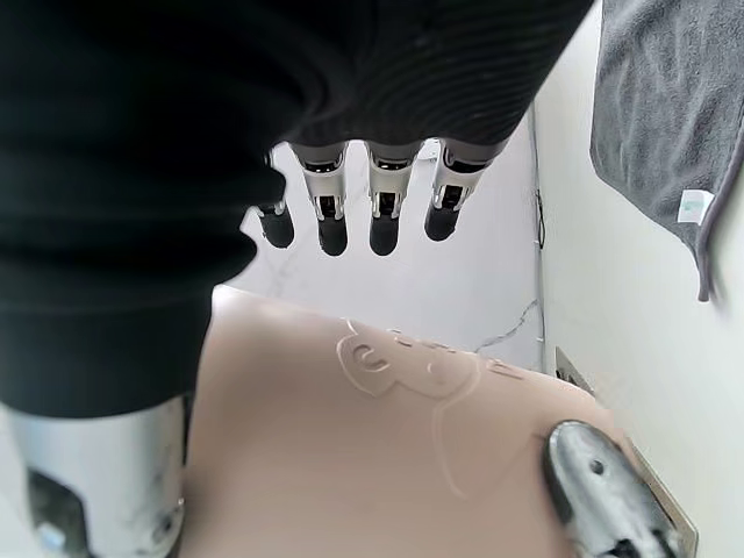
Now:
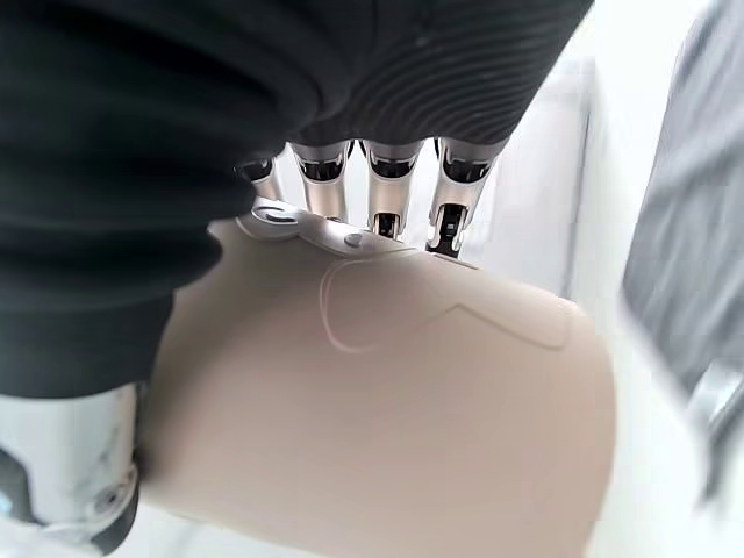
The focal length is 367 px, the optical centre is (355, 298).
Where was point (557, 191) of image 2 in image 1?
hidden
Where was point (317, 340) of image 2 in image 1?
hidden
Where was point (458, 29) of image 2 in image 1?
on the gripper
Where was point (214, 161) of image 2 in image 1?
on the gripper
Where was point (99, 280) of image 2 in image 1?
on the gripper
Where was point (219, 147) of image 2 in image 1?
on the gripper
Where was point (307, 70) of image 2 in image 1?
on the gripper
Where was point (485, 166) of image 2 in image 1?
on the gripper
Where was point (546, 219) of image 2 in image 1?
hidden
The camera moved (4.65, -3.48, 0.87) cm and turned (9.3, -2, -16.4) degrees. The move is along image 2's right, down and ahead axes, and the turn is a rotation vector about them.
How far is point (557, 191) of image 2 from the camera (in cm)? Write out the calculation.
Match in image 1: hidden, so can't triangulate
Estimated depth ≈ 69.3 cm
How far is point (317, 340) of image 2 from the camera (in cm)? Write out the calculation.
Match in image 1: hidden, so can't triangulate
Estimated depth ≈ 9.6 cm
